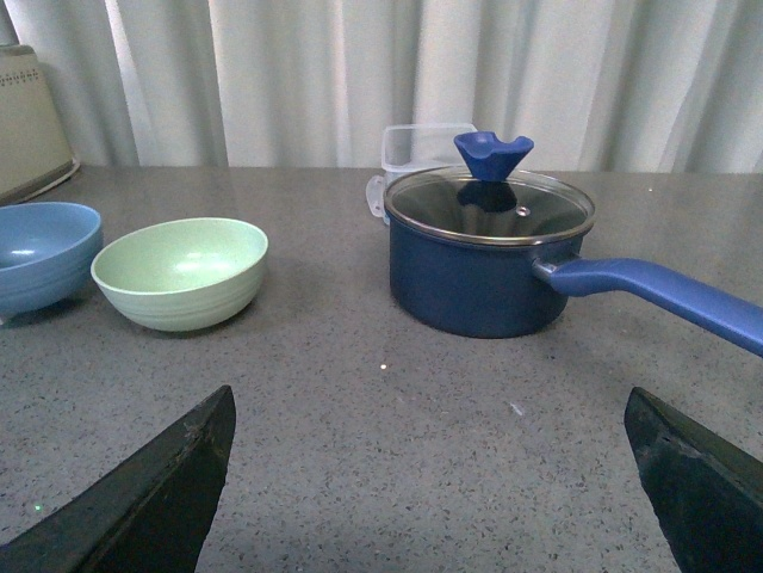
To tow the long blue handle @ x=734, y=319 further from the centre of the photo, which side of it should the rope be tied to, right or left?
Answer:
Right.
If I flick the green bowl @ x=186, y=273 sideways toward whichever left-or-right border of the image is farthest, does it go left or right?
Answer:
Right.
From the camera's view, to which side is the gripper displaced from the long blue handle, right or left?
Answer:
Left.
